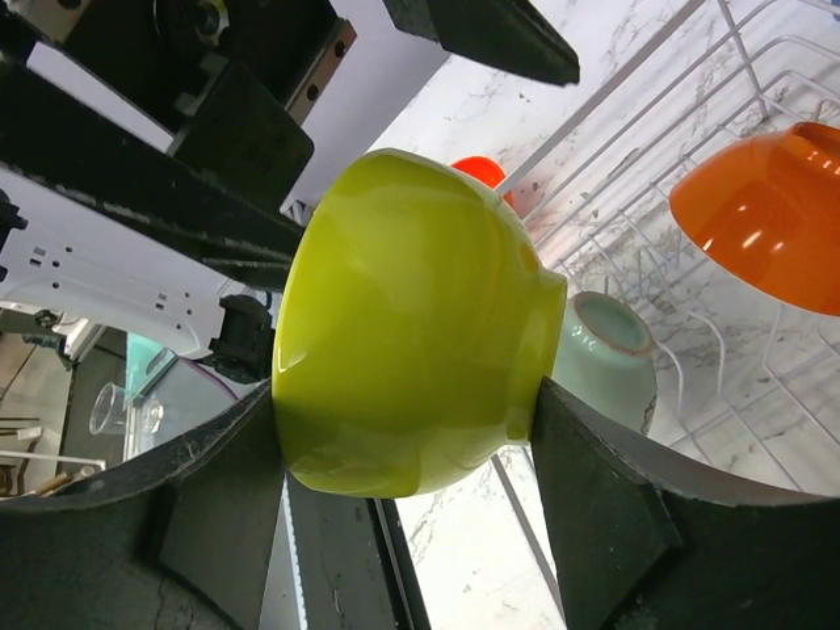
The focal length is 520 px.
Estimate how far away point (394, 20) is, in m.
0.191
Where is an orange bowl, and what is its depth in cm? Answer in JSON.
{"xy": [756, 206], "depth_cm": 24.9}
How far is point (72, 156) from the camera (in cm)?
11.3
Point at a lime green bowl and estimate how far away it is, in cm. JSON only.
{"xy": [418, 328], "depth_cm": 11.9}
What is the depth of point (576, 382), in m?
0.282
